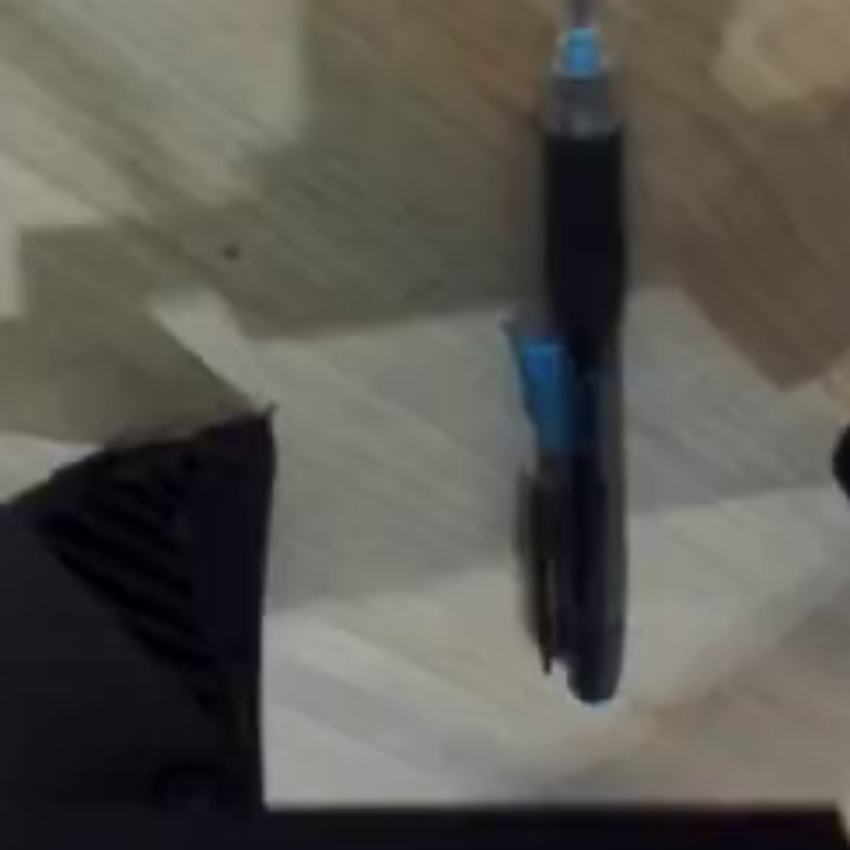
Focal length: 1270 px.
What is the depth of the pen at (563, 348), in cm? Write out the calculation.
True span: about 1.6 cm
Edge pixels: (512, 348), (620, 348)
Span in pixels = 620 - 512 = 108 px
Depth = focal length * true span / span in pixels = 1270 * 1.6 / 108 = 18.8 cm
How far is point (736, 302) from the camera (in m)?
0.205
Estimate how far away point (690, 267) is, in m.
0.199
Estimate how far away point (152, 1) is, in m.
0.158
